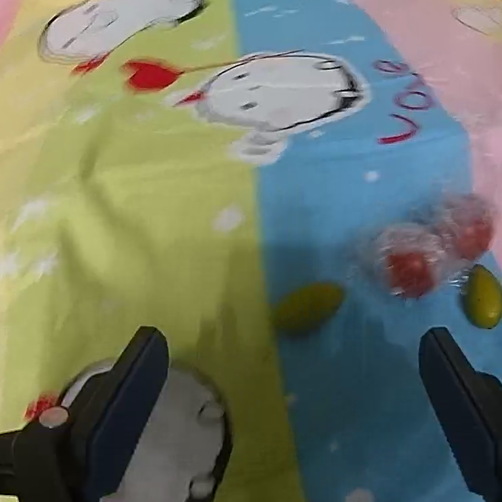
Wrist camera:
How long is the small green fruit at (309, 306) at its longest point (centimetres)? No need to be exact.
about 3 centimeters
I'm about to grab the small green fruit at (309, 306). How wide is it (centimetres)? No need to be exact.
about 2 centimeters
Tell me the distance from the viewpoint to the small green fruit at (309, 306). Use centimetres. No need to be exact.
about 17 centimeters
